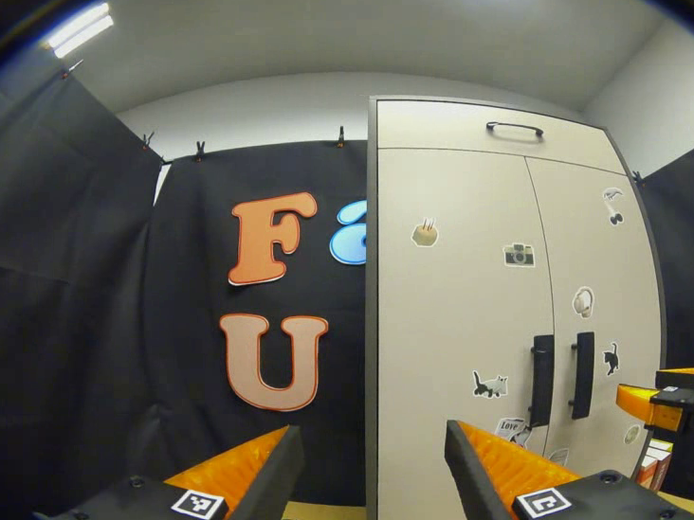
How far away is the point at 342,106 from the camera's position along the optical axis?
1776mm

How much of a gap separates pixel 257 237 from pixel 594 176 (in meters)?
0.93

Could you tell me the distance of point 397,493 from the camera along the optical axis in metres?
0.32

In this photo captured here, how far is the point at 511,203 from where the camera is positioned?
0.43m

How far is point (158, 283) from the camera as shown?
0.84 metres

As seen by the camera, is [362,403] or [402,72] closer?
[362,403]

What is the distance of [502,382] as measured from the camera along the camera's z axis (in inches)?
13.66

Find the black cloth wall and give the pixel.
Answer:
(49, 277)

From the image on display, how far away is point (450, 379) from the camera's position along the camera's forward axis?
360mm

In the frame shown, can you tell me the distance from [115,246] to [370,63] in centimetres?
213.6

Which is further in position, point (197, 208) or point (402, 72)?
point (402, 72)

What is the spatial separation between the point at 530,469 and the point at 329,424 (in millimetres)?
827

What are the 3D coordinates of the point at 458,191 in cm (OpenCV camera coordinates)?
(17.3, -12.6, 44.6)

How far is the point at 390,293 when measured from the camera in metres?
0.41

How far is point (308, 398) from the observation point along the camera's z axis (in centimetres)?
78.5

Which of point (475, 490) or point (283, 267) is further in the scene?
point (283, 267)

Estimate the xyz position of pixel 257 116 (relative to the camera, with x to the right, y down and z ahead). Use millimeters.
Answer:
(-601, -1082, 1742)

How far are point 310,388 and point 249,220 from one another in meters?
0.63

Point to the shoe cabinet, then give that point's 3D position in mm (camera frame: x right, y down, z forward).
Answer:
(467, 323), at (164, 96, 380)
